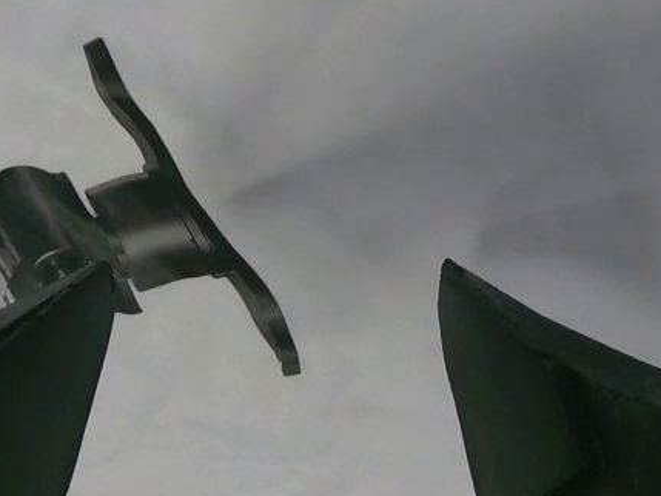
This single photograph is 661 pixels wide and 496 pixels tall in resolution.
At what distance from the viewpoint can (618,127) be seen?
0.145 m

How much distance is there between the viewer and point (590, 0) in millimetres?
134

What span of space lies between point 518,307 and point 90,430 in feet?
0.641

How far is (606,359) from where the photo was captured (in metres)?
0.091

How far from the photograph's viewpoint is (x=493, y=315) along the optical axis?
11.0cm

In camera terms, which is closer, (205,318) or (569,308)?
(569,308)

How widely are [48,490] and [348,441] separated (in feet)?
0.382

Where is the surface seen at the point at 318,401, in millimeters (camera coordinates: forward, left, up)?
(206, 4, -51)

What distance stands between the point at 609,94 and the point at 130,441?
0.208m

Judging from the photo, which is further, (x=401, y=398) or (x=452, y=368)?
(x=401, y=398)

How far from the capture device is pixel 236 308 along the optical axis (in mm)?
197

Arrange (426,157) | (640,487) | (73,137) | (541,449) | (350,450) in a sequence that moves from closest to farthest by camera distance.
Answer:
1. (640,487)
2. (541,449)
3. (426,157)
4. (73,137)
5. (350,450)

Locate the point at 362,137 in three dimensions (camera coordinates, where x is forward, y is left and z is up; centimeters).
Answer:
(16.1, -0.8, 2.9)

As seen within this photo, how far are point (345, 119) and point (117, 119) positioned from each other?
0.070 metres

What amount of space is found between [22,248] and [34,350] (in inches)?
4.84

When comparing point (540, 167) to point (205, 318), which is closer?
point (540, 167)

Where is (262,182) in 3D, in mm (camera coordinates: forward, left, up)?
(174, 20, 19)

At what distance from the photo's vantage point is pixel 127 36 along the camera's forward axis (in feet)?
0.536

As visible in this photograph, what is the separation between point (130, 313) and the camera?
210 mm

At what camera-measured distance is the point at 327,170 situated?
0.167 metres

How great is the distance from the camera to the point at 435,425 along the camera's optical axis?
19.8 cm

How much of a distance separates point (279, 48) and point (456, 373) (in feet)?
0.299

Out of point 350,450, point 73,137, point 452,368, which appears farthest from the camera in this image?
point 350,450
